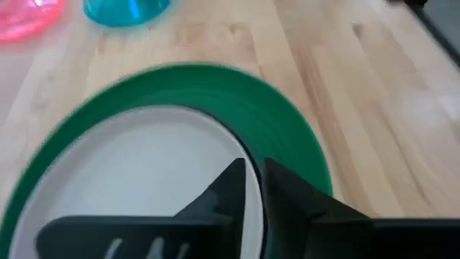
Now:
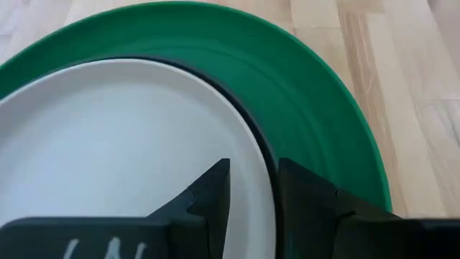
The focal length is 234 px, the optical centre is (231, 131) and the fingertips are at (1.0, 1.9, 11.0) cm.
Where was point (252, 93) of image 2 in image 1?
[234, 119]
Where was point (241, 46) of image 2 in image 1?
[221, 88]
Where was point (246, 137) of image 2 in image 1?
[237, 149]
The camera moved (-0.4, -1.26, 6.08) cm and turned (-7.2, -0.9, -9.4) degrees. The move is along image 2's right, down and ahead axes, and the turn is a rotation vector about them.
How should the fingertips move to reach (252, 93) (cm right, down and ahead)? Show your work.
Same point in image 1: (234, 119)
Lens distortion: small
With the camera's turn undone = (234, 119) rotated by (7.2, 0.9, 9.4) degrees = (242, 90)
Disparity in x = 242 - 252 = -10 px
Pixels from centre = 242 - 231 = 11 px
Depth = (focal length * move right - pixels from centre * move ahead) / disparity = (234 * (-0.4) - 11 * 6.08) / (-10) = (-93.6 - 66.88) / (-10) = -160.48 / (-10) = 16.0 cm
Right of the camera = (x - centre x) * depth / focal length = (252 - 231) * 16.0 / 234 = 1.4 cm
Down from the camera = (y - centre y) * depth / focal length = (93 - 131) * 16.0 / 234 = -2.6 cm
From the fingertips = (right, down, depth) - fingertips = (1.4, -2.6, 16.0) - (1.0, 1.9, 11.0) = (0.4, -4.5, 5.0) cm
Between the fingers? no
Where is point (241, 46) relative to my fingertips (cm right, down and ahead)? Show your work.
Same point in image 1: (221, 88)
Lens distortion: small
With the camera's turn undone = (221, 88) rotated by (7.2, 0.9, 9.4) degrees = (234, 56)
Disparity in y = 56 - 46 = 10 px
Pixels from centre = 56 - 131 = -75 px
Depth = (focal length * move down - pixels from centre * move ahead) / disparity = (234 * (-1.26) - (-75) * 6.08) / 10 = (-294.84 - (-456)) / 10 = 161.16 / 10 = 16.1 cm
Right of the camera = (x - centre x) * depth / focal length = (241 - 231) * 16.1 / 234 = 0.7 cm
Down from the camera = (y - centre y) * depth / focal length = (46 - 131) * 16.1 / 234 = -5.8 cm
From the fingertips = (right, down, depth) - fingertips = (0.7, -5.8, 16.1) - (1.0, 1.9, 11.0) = (-0.3, -7.7, 5.1) cm
Between the fingers? no
